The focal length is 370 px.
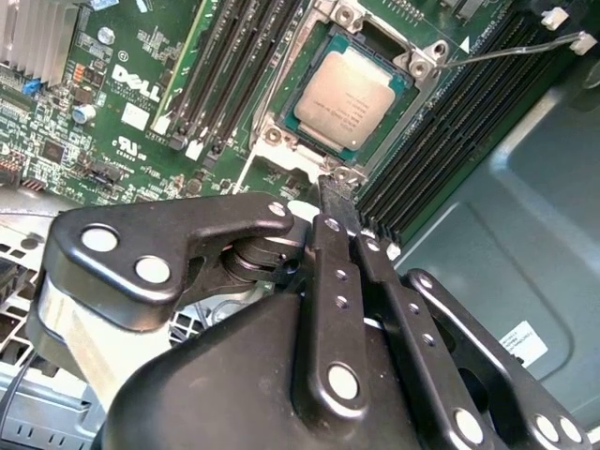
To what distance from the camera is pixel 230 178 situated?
227 mm

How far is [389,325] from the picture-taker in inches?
3.62

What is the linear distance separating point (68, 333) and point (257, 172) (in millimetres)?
165

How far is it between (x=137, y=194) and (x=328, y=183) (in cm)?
13.4

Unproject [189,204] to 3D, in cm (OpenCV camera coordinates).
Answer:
(-2.8, -0.5, 9.5)

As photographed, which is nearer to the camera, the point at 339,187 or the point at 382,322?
the point at 382,322

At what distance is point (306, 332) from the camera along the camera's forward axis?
0.240 ft

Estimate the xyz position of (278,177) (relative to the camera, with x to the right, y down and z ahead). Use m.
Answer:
(-0.012, -0.028, 0.227)

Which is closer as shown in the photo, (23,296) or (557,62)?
(557,62)

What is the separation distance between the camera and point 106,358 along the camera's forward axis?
0.063 metres

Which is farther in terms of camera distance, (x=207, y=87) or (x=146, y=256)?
(x=207, y=87)

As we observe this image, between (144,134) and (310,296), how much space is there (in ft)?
0.565

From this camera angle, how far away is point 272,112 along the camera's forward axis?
0.667 ft

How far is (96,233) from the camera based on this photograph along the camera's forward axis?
71mm

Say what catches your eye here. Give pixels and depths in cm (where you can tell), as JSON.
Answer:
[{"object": "cpu", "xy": [346, 98], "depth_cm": 19.3}, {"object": "thin wire locking lever", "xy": [522, 52]}]

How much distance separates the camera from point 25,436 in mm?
232

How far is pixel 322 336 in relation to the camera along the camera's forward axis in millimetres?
70

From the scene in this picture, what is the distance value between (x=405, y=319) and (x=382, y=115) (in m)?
0.137
